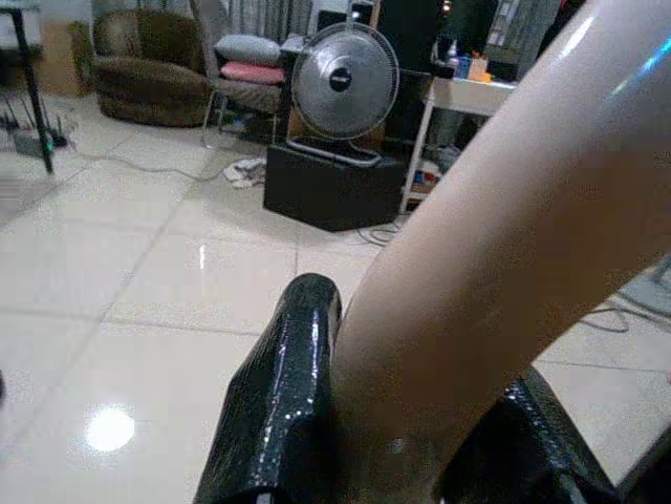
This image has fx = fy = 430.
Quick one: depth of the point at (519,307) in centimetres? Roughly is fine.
6

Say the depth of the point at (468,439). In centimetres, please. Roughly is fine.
6

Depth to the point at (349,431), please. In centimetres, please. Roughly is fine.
6

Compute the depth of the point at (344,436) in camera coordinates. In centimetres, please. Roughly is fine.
6

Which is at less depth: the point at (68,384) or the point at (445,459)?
point at (445,459)

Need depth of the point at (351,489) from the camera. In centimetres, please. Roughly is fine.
6

